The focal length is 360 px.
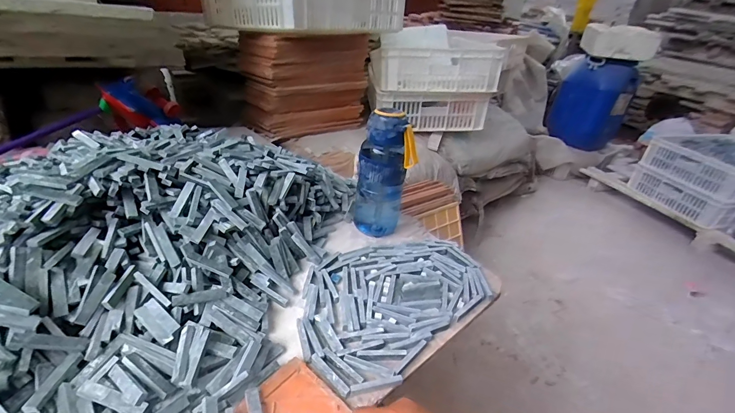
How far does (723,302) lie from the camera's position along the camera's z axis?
1.193 metres

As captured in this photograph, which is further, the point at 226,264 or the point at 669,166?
the point at 669,166

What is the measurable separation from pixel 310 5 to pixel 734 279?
166.7 cm

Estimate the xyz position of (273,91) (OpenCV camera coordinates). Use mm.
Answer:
(-256, -314, 977)

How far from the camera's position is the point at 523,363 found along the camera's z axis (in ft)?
3.177

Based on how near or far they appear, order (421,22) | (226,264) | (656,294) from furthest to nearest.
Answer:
1. (421,22)
2. (656,294)
3. (226,264)

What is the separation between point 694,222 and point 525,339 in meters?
0.995

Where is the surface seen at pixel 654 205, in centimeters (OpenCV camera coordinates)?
(125.5, -0.6, 156.9)

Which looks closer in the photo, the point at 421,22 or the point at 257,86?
the point at 257,86

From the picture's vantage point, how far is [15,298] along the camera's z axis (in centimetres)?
37.1

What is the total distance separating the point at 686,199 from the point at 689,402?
0.888 meters

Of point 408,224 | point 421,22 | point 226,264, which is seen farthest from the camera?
point 421,22

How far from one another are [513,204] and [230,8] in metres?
1.366

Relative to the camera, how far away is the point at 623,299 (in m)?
1.218

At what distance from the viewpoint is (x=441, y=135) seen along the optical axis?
1278mm

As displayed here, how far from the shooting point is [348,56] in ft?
3.429

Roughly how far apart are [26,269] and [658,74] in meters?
2.710

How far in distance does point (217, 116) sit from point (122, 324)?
4.333 ft

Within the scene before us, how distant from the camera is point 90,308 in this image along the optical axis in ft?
1.329

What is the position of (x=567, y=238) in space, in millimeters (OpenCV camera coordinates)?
(825, 130, 1478)

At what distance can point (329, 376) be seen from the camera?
411mm

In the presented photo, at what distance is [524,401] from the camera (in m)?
0.912
